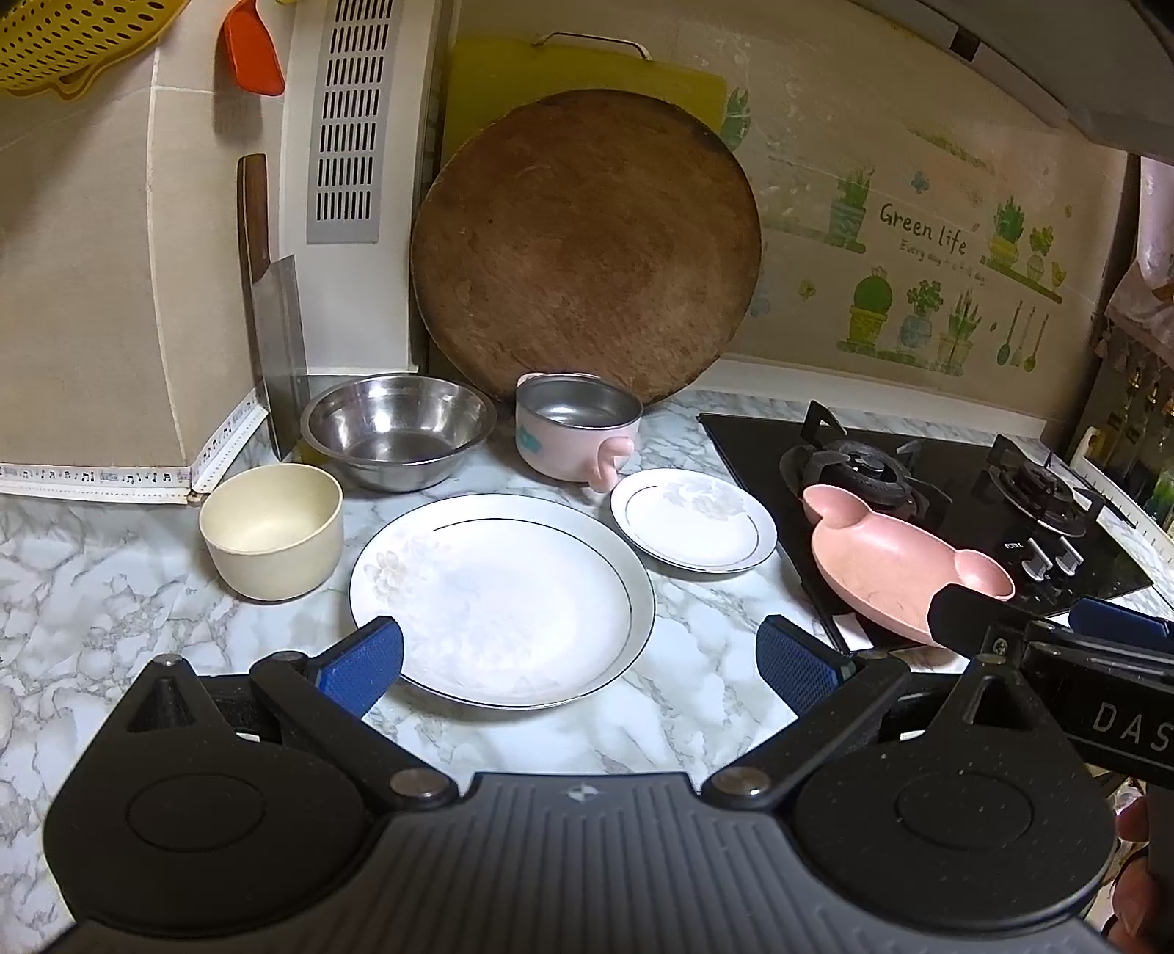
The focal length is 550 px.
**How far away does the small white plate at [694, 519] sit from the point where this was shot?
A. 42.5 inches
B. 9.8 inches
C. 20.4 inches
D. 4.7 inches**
C

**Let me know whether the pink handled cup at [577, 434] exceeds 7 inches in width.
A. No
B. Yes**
A

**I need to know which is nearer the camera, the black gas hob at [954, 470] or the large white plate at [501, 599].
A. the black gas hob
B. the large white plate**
B

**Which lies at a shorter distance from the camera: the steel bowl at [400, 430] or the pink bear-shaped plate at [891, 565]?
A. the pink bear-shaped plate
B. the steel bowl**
A

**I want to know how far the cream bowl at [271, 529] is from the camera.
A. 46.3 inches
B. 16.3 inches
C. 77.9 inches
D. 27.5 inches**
B

